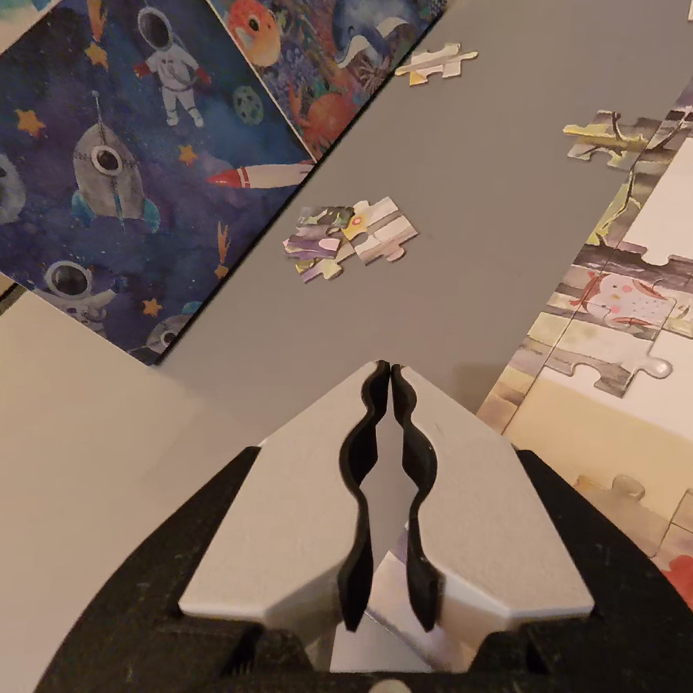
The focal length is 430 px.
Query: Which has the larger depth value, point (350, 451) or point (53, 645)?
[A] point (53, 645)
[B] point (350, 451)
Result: [A]
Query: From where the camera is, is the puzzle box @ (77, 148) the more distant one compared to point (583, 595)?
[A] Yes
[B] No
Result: [A]
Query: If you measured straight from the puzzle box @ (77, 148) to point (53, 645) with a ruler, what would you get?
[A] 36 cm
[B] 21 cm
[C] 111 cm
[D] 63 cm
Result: [B]
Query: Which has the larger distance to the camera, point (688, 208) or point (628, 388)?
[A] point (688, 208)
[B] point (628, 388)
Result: [A]
